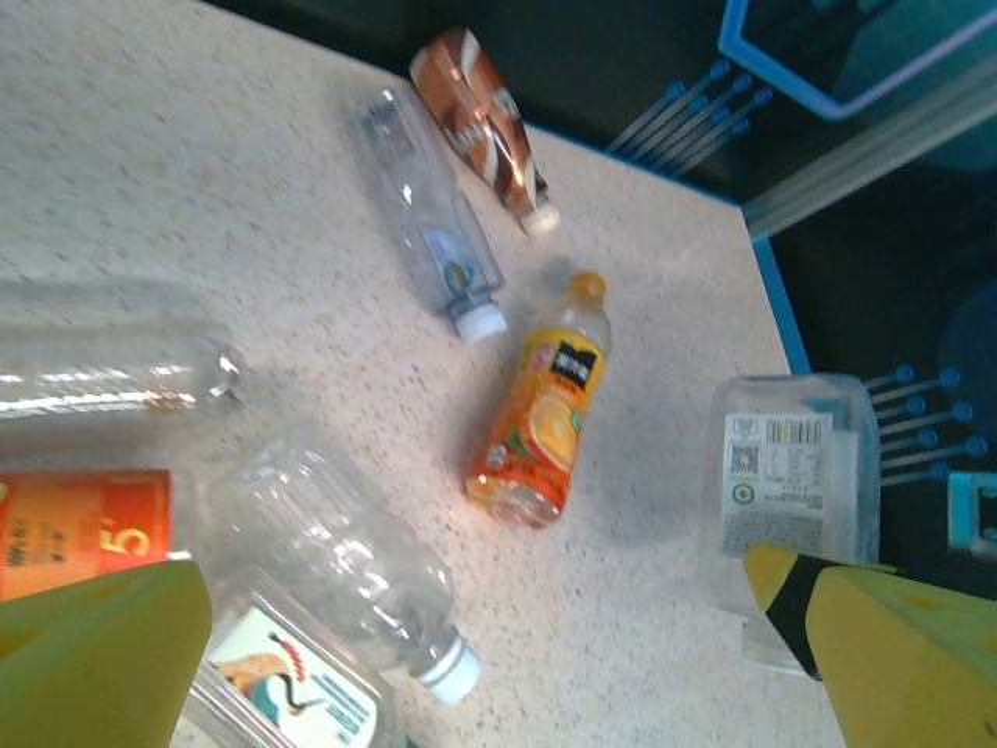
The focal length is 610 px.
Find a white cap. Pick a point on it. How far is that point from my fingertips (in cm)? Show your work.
Where the fingertips would meet: pixel (506, 595), depth ~ 9.3 cm
White cap: pixel (455, 673), depth ~ 30.5 cm
Ahead = object depth - fingertip depth = 30.5 - 9.3 = 21.2 cm
Right of the fingertips ~ -2.3 cm
Down from the fingertips ~ 11.8 cm
Total distance = sqrt(ahead**2 + right**2 + down**2) = sqrt(21.2**2 + (-2.3)**2 + 11.8**2) = 24.4 cm
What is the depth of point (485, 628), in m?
0.37
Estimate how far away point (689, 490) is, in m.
0.53
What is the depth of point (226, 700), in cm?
23.4
